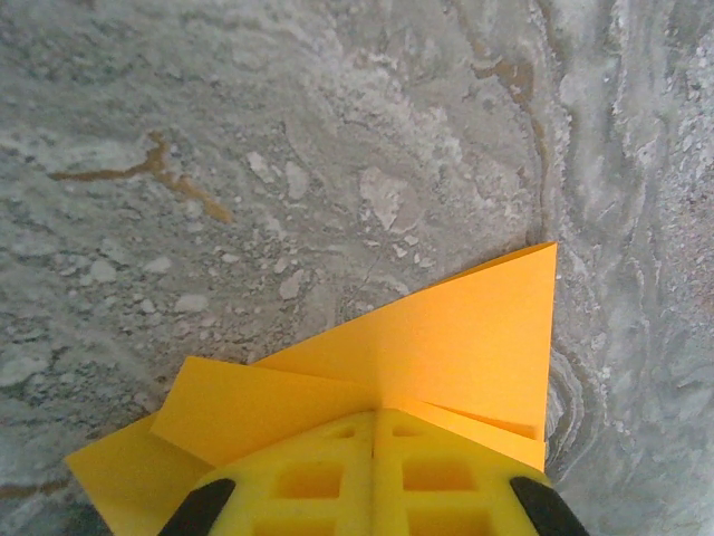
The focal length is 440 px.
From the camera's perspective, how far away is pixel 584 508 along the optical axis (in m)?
0.163

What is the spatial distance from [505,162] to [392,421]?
0.178 ft

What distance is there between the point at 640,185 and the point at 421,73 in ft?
0.241

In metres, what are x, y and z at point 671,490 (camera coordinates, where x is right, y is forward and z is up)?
(0.146, 0.205, -0.105)

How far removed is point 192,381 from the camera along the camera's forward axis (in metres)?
0.068

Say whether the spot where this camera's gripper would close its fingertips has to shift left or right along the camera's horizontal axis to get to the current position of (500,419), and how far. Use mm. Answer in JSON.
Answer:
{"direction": "right", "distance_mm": 32}

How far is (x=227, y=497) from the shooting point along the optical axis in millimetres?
58

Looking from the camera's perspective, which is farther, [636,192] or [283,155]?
[636,192]

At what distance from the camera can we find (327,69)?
63mm

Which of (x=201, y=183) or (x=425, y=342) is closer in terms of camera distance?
(x=201, y=183)

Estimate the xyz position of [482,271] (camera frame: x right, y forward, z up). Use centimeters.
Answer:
(2.5, 9.0, -0.1)

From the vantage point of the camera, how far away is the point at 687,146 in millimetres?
114

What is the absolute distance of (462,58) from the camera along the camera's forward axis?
0.073 meters

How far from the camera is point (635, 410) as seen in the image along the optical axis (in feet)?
0.507

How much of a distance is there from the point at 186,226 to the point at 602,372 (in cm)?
12.8

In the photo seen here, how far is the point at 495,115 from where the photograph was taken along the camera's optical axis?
0.080m

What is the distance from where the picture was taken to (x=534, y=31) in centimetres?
7.8

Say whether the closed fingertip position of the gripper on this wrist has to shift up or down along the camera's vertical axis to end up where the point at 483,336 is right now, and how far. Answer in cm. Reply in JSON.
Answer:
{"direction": "up", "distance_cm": 2.0}

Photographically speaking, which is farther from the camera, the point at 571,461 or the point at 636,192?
the point at 571,461

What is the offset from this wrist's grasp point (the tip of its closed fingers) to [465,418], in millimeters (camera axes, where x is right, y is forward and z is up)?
(22, 5, 1)

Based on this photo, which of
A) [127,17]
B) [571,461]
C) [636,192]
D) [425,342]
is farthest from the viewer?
[571,461]

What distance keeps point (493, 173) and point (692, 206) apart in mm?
81

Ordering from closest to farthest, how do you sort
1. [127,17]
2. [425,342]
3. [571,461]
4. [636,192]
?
[127,17]
[425,342]
[636,192]
[571,461]

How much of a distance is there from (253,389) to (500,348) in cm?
5.5

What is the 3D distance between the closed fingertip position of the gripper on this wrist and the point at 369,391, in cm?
1.5

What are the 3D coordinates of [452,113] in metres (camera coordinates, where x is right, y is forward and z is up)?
(0.016, 0.076, 0.027)

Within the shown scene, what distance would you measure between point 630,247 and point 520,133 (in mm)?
57
